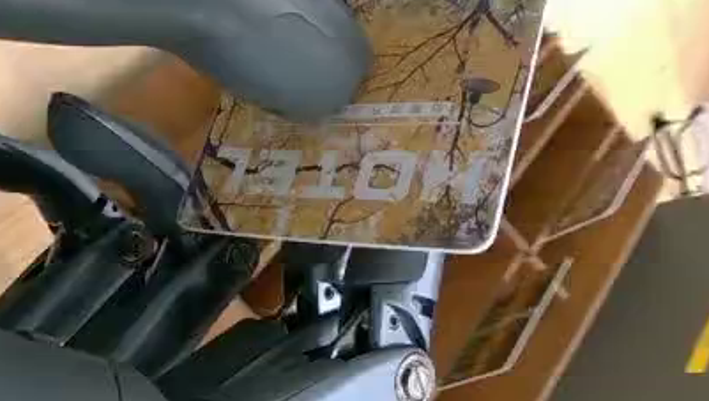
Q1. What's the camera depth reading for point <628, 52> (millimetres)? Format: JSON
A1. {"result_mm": 628}

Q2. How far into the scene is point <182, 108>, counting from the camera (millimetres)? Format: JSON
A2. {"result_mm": 306}

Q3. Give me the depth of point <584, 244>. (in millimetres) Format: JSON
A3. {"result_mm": 332}

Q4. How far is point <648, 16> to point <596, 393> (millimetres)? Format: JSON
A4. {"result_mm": 332}

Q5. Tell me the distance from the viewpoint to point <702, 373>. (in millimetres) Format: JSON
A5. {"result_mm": 469}

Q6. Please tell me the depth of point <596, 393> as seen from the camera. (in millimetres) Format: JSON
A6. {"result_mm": 507}

